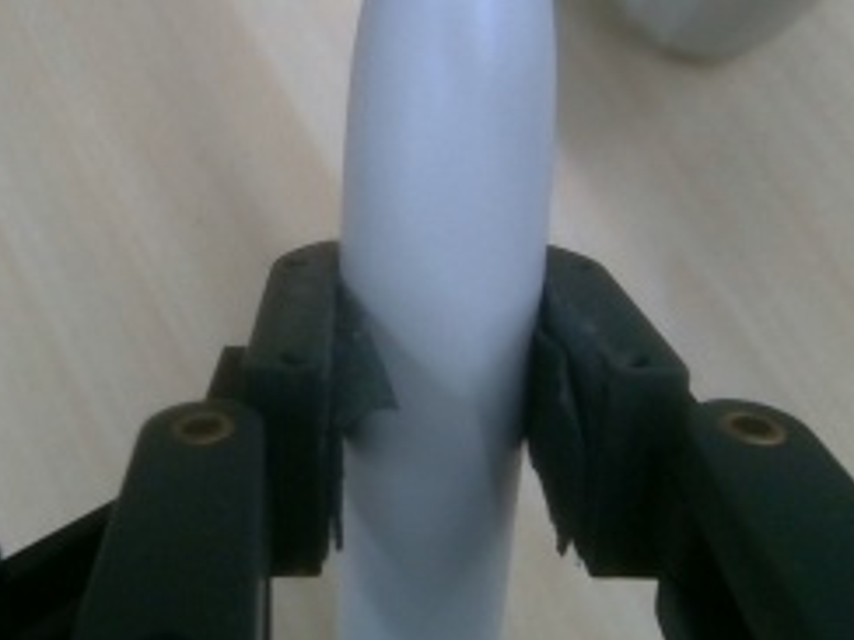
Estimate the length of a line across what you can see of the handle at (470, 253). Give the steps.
Physical size ≈ 2.4 cm
Opposite edges: (339, 246), (545, 257)
Size in the image = sqrt((545 - 339)^2 + (257 - 246)^2) = 206 px
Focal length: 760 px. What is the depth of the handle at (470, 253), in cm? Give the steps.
Depth = focal length * physical size / size in the image = 760 * 2.4 / 206 = 8.9 cm
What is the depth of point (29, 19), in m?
0.21
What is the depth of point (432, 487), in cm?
9.2
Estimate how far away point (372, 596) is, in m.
0.10
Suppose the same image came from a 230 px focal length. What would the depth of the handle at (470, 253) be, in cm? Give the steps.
Depth = focal length * physical size / size in the image = 230 * 2.4 / 206 = 2.7 cm
